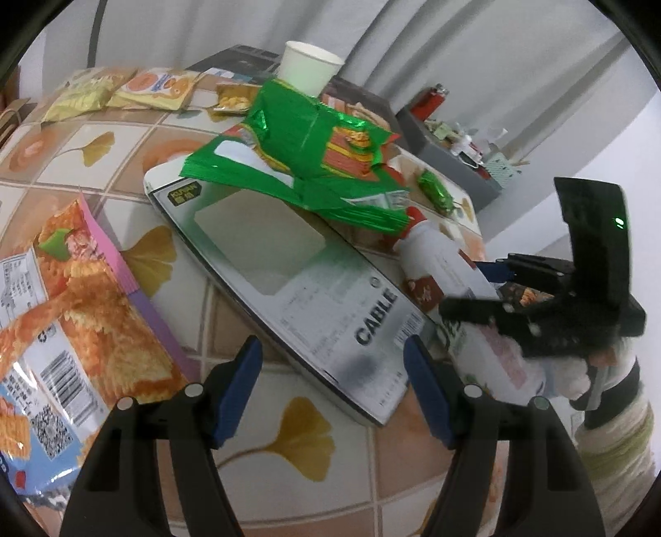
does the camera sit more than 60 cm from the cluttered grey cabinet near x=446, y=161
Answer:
yes
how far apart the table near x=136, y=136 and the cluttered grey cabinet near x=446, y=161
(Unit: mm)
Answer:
Roughly 942 mm.
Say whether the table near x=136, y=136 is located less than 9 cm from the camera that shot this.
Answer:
no
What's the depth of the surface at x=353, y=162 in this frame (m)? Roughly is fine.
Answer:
The depth is 0.23 m.
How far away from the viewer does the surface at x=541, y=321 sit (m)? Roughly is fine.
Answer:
0.10 m, roughly.
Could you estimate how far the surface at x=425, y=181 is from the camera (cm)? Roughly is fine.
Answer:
Depth: 31 cm.
